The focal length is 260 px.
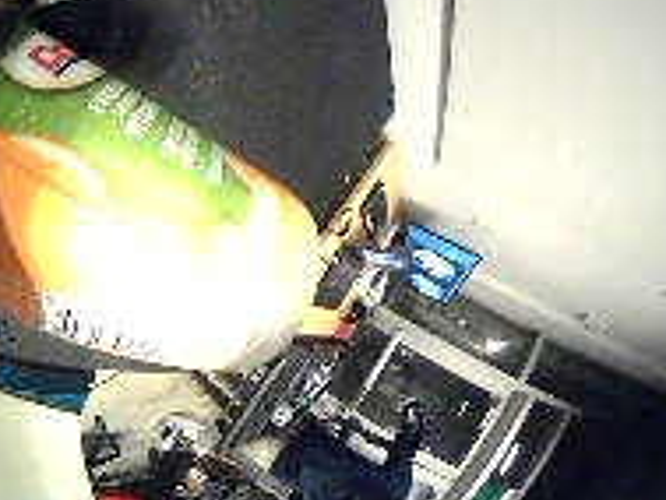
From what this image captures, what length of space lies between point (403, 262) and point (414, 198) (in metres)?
0.423

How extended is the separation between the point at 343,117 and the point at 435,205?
78.2 cm

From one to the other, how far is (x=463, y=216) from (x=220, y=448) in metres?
1.316

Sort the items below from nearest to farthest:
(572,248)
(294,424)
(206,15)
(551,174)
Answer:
1. (206,15)
2. (551,174)
3. (572,248)
4. (294,424)

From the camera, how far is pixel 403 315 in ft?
7.145

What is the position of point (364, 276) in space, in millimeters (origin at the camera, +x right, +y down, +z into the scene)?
(161, 135, 1360)

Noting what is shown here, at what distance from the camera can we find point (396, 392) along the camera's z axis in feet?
7.196

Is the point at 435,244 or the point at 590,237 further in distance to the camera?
the point at 435,244

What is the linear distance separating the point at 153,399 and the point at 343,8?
2.390m

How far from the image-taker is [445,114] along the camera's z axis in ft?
2.317

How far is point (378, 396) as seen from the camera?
224.1cm

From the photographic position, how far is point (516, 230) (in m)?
0.964

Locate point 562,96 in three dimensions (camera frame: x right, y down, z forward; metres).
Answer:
(0.531, -0.345, 0.427)

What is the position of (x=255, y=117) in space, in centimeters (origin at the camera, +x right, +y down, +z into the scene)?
(-12.3, -20.2, 38.0)

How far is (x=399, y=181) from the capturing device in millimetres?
1144

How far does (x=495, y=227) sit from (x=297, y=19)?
3.499 ft

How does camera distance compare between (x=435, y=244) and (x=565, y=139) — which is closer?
(x=565, y=139)

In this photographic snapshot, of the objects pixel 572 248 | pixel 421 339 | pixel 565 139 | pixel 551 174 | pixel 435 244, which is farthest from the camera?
pixel 421 339

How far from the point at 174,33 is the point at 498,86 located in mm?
688

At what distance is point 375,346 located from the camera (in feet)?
7.289

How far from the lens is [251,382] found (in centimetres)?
155.2

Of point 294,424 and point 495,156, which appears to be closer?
point 495,156

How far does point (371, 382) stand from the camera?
2130 millimetres
